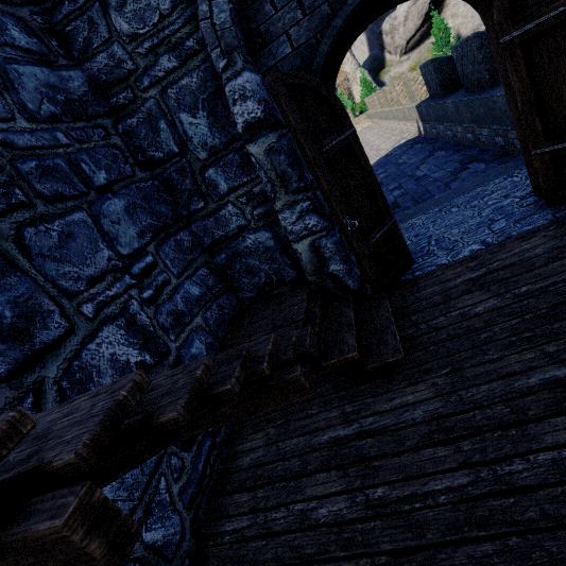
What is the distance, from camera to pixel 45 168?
2.66 metres

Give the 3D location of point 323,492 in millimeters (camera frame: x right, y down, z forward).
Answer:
(275, 1427, 2308)

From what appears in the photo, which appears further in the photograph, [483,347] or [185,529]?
[483,347]

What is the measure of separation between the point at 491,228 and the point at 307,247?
2.28 m

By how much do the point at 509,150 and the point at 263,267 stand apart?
5.02 meters

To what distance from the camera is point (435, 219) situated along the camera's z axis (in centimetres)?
520

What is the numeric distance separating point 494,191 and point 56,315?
553 centimetres

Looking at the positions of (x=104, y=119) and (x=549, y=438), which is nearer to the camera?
(x=549, y=438)

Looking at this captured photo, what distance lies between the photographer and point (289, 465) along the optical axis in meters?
2.65

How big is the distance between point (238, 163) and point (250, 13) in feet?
4.81

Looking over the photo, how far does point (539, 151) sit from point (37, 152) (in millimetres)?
4729

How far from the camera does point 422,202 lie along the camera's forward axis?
20.6ft

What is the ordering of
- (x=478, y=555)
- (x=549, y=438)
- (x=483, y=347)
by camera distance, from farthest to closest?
(x=483, y=347)
(x=549, y=438)
(x=478, y=555)

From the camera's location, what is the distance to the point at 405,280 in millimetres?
4122

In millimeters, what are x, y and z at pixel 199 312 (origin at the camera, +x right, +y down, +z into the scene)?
(-916, 326, 3694)

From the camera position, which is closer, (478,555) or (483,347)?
(478,555)

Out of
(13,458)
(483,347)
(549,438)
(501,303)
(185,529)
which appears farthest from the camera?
(501,303)

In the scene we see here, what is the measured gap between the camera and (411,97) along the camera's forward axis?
485 inches

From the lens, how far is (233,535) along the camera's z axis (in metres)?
2.38

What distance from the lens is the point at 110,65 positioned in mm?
3501

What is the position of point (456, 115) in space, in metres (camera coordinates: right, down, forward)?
(3.93, -3.80, 7.79)

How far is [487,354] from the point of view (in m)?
2.58

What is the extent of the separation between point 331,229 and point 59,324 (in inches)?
106
